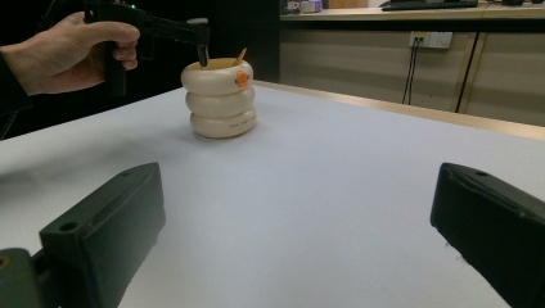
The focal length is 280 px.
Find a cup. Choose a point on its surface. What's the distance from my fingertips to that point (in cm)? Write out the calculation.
Where the fingertips would meet: at (294, 175), depth ≈ 11.2 cm
Cup: at (220, 95), depth ≈ 37.7 cm
Ahead = object depth − fingertip depth = 37.7 − 11.2 = 26.5 cm
Right of the fingertips ≈ -7.8 cm
Down from the fingertips ≈ -8.8 cm
Distance = √(ahead² + right² + down²) = √(26.5² + (-7.8)² + (-8.8)²) = 29.0 cm
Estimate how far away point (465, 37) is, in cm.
121.2
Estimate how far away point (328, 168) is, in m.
0.32
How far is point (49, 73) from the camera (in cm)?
30.4
